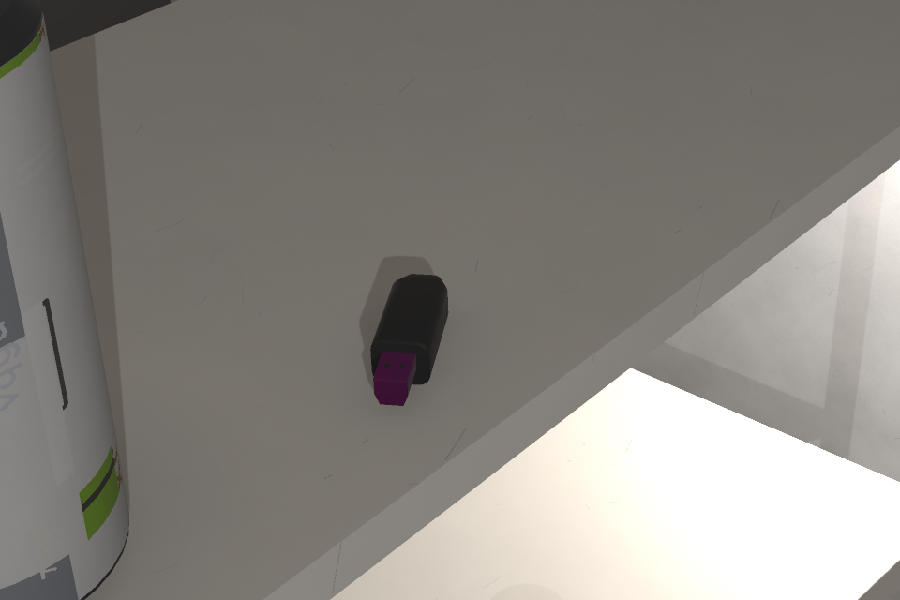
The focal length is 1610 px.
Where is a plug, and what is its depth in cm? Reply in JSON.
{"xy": [408, 337], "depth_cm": 38.3}
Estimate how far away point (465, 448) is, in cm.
36.6
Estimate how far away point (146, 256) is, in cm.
44.3
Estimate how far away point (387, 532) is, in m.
0.352
